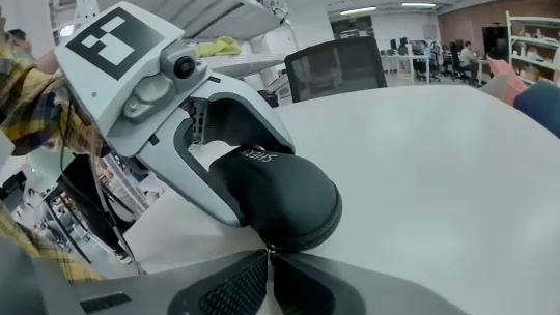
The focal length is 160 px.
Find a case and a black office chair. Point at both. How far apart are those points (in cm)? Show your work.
Case: at (282, 193), depth: about 10.9 cm
Black office chair: at (333, 68), depth: about 67.9 cm
Difference across the image: about 63.4 cm
Depth difference = 67.9 - 10.9 = 57.0 cm
Total distance = sqrt(difference across the image^2 + depth difference^2) = sqrt(63.4^2 + 57.0^2) = 85.3 cm
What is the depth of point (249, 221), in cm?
12.0
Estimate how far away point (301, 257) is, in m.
0.08
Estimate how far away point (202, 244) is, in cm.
16.4
